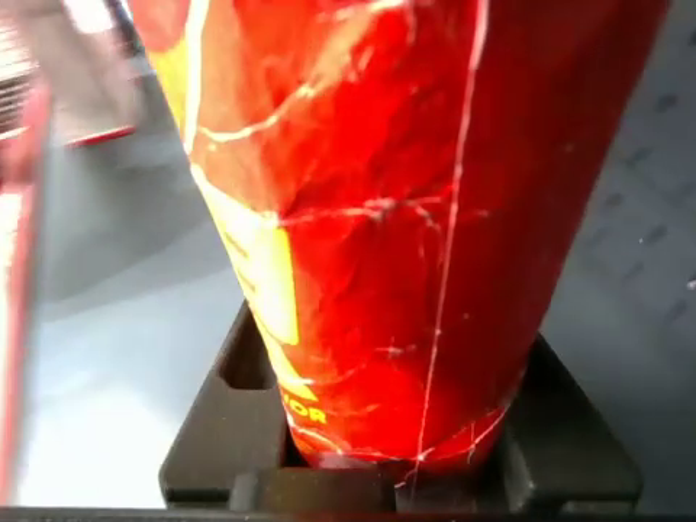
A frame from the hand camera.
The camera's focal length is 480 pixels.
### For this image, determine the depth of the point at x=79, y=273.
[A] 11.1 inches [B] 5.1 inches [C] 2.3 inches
A

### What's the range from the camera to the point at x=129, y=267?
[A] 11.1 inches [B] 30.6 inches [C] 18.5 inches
A

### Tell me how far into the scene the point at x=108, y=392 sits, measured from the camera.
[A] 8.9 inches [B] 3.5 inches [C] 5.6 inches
A

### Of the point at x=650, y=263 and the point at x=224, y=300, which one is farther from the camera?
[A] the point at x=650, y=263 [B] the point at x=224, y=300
B

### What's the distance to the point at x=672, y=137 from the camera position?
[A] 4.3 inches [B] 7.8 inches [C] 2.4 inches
B

